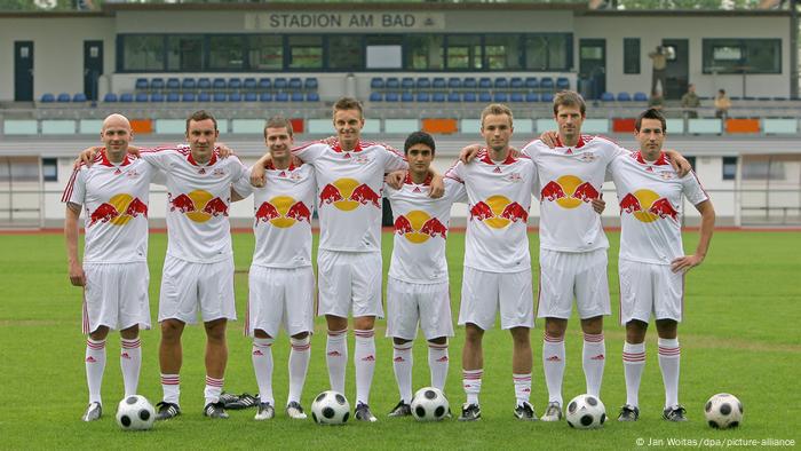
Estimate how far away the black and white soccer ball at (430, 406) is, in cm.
1038.3
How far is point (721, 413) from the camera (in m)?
10.07
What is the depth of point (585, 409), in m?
10.01
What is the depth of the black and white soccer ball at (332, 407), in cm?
1019.5
